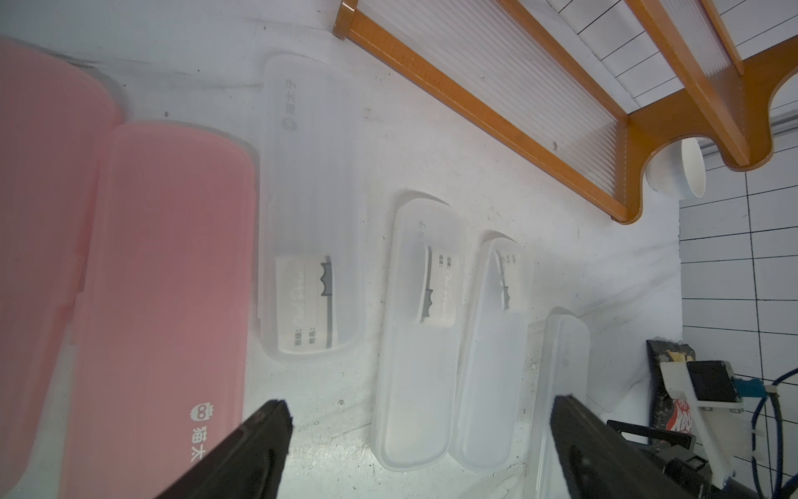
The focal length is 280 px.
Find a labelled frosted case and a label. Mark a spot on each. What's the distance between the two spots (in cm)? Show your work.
Labelled frosted case: pixel (419, 350), depth ≈ 26.0 cm
Label: pixel (306, 271), depth ≈ 21.4 cm
Difference in the image plane ≈ 11.4 cm
Depth difference = 26.0 - 21.4 = 4.6 cm
Distance = √(difference in the image plane² + depth difference²) = √(11.4² + 4.6²) = 12.3 cm
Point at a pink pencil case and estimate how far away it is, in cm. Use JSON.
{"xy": [162, 309], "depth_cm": 16.4}
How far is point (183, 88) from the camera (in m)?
0.186
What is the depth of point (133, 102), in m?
0.173
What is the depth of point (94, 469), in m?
0.144
